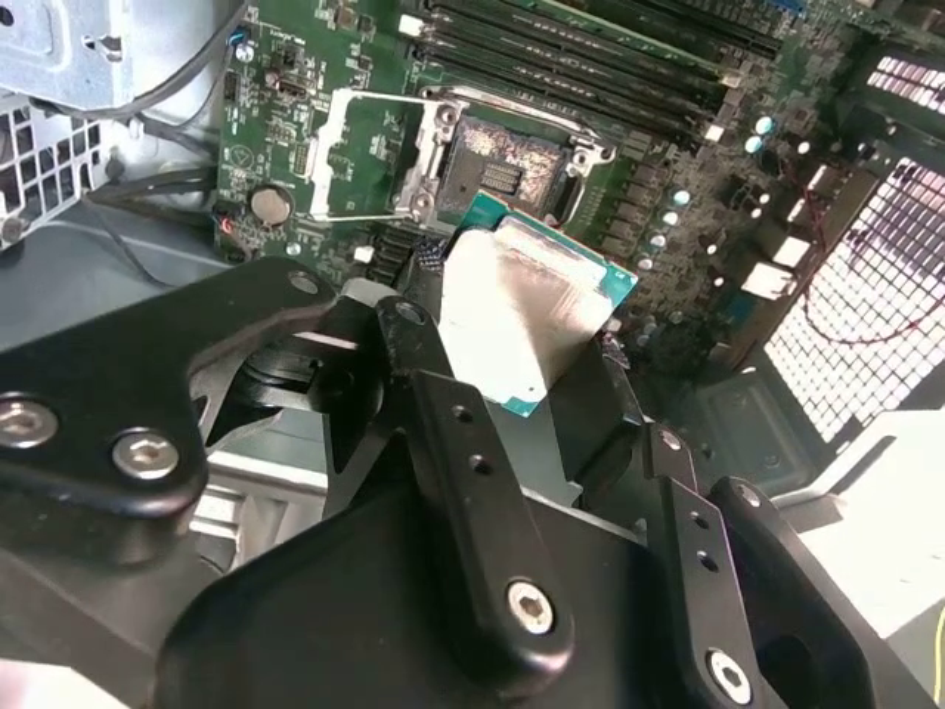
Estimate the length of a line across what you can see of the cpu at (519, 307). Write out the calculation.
Physical span: about 4.1 cm
Endpoints: (448, 255), (577, 349)
Span in pixels = sqrt((577 - 448)^2 + (349 - 255)^2) = 160 px
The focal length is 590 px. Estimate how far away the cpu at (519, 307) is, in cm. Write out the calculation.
Depth = focal length * physical span / span in pixels = 590 * 4.1 / 160 = 15.1 cm
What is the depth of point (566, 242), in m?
0.138
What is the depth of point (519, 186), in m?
0.305
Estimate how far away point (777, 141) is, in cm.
29.2
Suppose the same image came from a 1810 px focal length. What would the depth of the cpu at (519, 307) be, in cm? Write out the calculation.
Depth = focal length * physical span / span in pixels = 1810 * 4.1 / 160 = 46.4 cm
